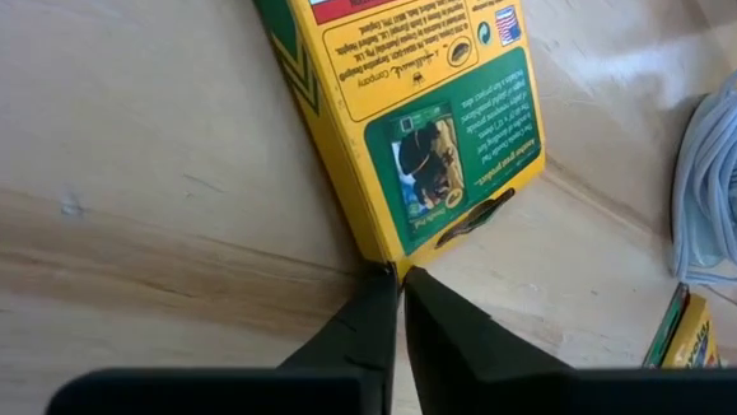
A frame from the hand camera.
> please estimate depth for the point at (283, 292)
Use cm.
9.1 centimeters.
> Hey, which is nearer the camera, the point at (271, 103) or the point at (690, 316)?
The point at (271, 103).
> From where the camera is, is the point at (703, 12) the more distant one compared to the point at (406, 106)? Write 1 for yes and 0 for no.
1
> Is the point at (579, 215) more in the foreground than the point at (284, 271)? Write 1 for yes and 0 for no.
0
